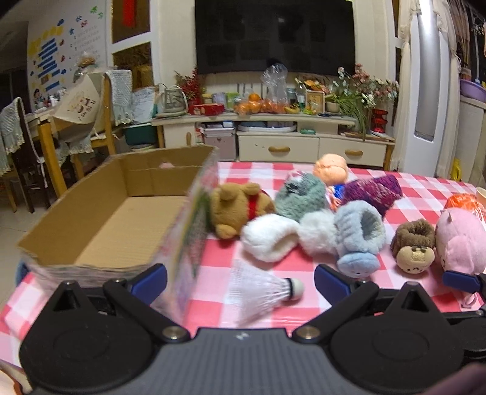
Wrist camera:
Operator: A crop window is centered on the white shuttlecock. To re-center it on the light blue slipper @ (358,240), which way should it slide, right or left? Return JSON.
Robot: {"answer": "right"}
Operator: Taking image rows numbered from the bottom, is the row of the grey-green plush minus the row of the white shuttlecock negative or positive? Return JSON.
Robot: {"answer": "positive"}
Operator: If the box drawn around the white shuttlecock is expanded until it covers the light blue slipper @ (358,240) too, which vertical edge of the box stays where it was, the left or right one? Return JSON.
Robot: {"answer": "left"}
